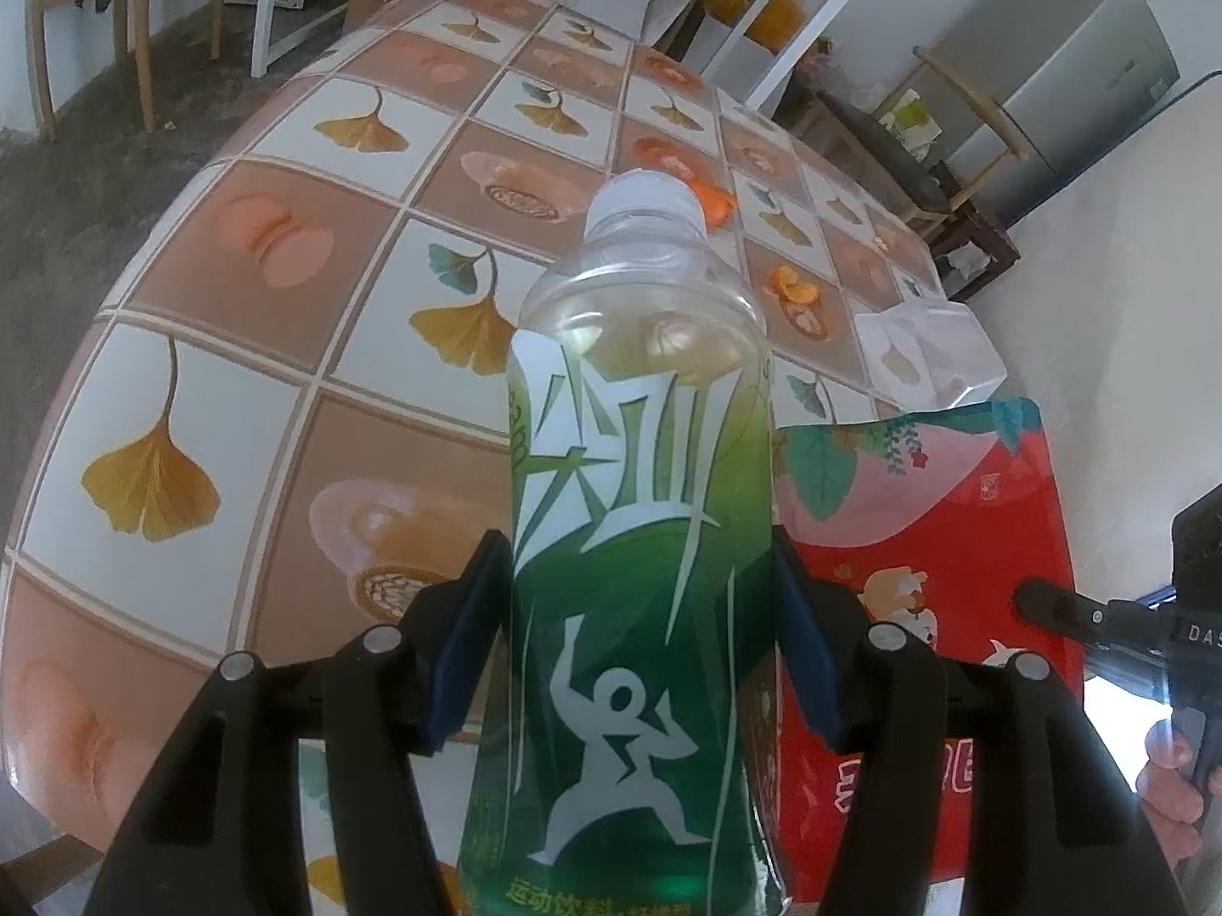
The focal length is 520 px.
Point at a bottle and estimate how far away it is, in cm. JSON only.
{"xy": [634, 549], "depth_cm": 8.9}
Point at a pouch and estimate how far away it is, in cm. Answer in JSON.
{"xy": [914, 549], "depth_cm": 18.4}
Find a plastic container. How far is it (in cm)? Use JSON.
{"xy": [922, 358], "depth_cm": 37.9}
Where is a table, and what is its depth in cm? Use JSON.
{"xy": [235, 345], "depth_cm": 14.1}
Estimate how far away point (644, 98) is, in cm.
39.1
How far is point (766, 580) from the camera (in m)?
0.097
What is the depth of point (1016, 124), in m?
1.319
